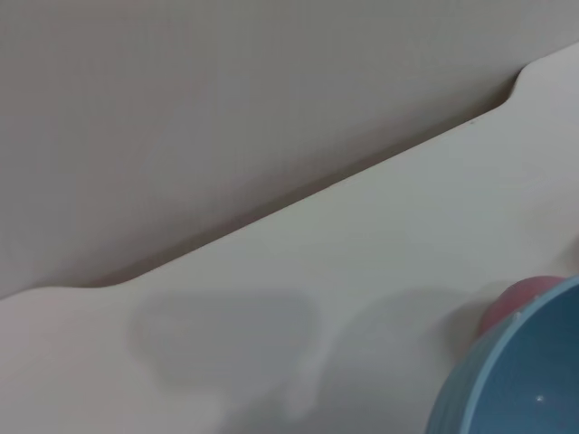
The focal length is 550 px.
Query: Kindly provide the distance between the surface at (223, 19) and the surface at (156, 421). (Unit: inches) Format: JSON
Result: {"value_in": 7.9}
Query: Along the viewing direction, how far away is the surface at (156, 421)? (Unit: inches) Format: JSON
Result: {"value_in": 11.2}
Query: depth from camera for the surface at (412, 153)
(Unit: inches) Format: JSON
Result: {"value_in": 15.4}
Query: Tell me the distance from the viewpoint to the surface at (196, 171). (Unit: inches) Format: JSON
Result: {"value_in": 12.7}
